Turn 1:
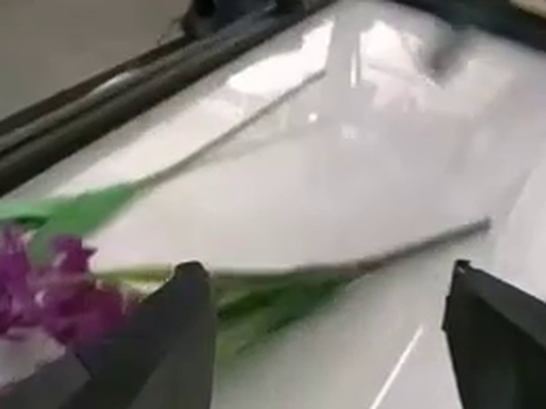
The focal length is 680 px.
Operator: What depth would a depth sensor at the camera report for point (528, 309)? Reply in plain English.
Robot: The range from the camera to point (528, 309) is 3.5 inches.
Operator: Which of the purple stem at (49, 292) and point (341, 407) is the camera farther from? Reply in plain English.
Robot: Looking at the purple stem at (49, 292) and point (341, 407), the one further back is point (341, 407).
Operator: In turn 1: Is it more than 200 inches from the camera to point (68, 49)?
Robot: Nope.
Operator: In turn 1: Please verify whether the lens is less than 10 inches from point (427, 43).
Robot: Nope.
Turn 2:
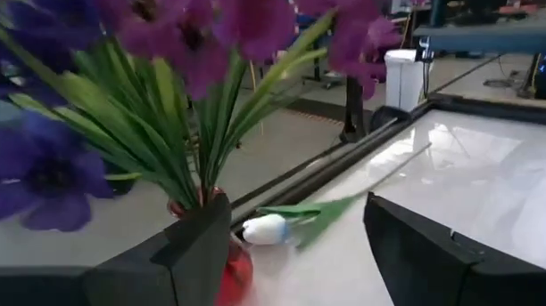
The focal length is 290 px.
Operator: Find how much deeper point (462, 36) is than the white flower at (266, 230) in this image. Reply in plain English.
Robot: Behind the white flower at (266, 230), at a greater camera distance, sits point (462, 36), by 21.9 inches.
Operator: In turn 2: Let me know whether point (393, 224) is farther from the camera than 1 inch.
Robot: Yep.
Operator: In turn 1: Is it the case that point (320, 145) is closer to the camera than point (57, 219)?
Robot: Nope.
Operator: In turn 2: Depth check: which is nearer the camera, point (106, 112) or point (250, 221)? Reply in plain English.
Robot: Between point (106, 112) and point (250, 221), the one more in the foreground is point (106, 112).
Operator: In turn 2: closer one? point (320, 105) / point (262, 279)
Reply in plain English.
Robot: Of point (320, 105) and point (262, 279), nearest the camera position is point (262, 279).
